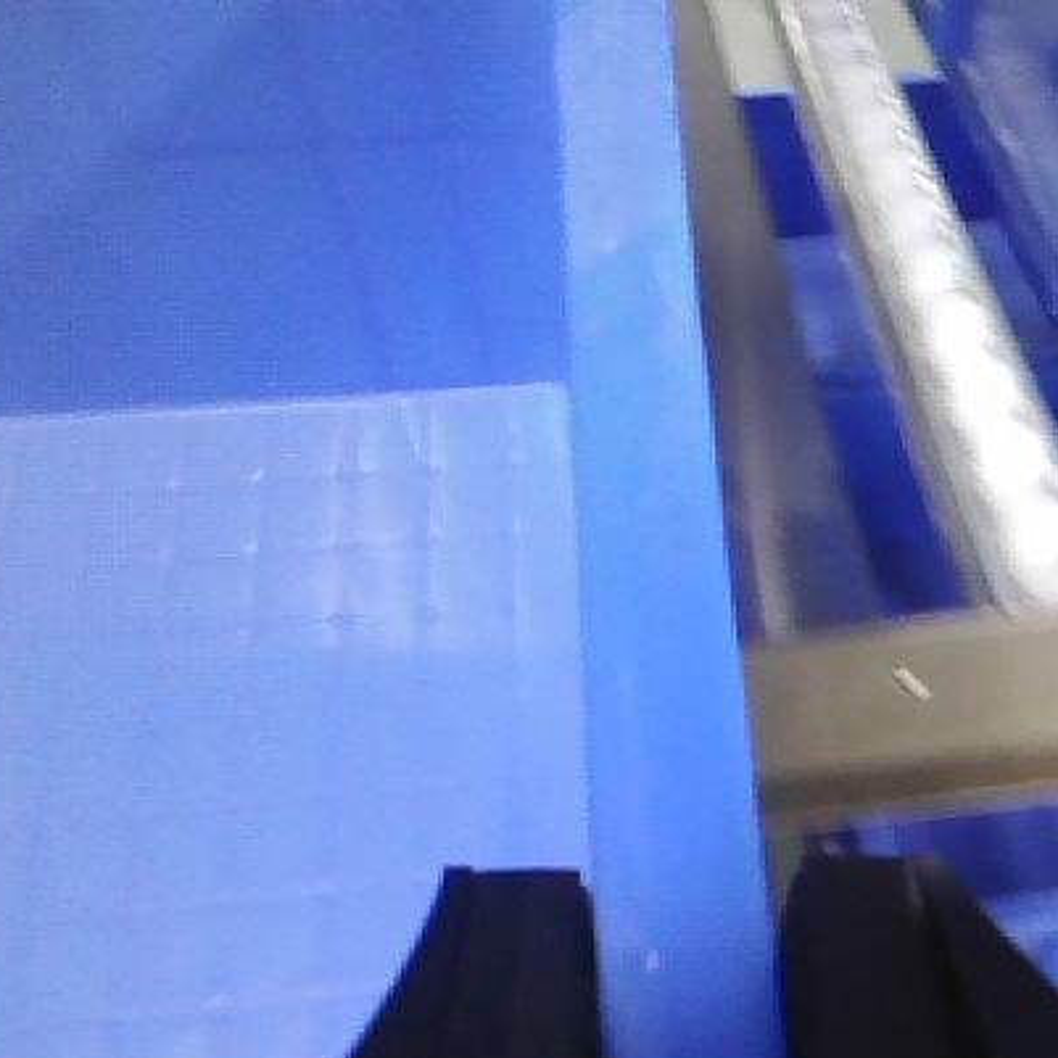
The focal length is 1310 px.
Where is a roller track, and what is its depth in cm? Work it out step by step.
Pixel: (945, 346)
Opposite edges: (874, 333), (987, 281)
Apparent size = √((987 − 874)² + (333 − 281)²) = 124 px
Physical size ≈ 4.6 cm
Depth = focal length × physical size ÷ apparent size = 1310 × 4.6 ÷ 124 = 48.6 cm
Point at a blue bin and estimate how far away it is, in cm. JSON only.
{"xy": [183, 795], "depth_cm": 28.7}
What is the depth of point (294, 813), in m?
0.28
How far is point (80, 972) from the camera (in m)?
0.27
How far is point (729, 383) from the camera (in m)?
0.43
